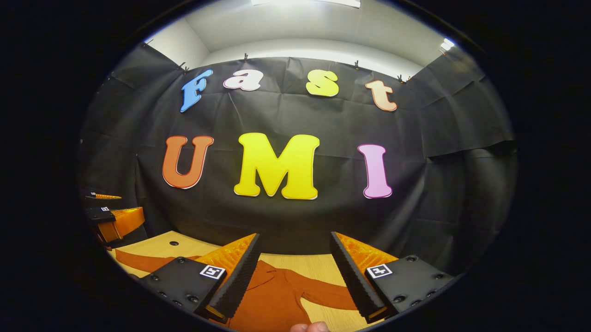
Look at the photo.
the surface at column 229, row 202 camera depth: 586 millimetres
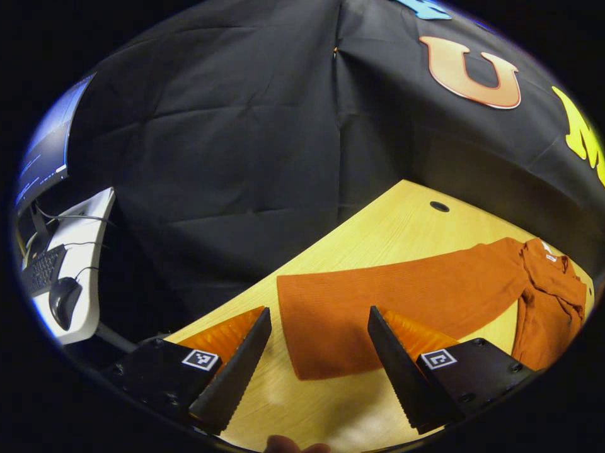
the black cloth wall @ column 224, row 157 camera depth: 492 millimetres
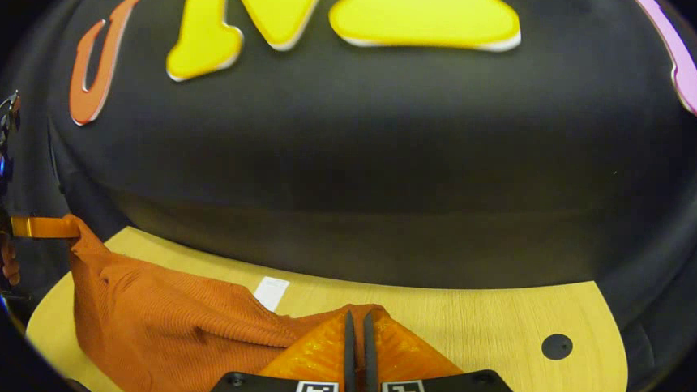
the tabletop @ column 488, row 328 camera depth: 287 millimetres
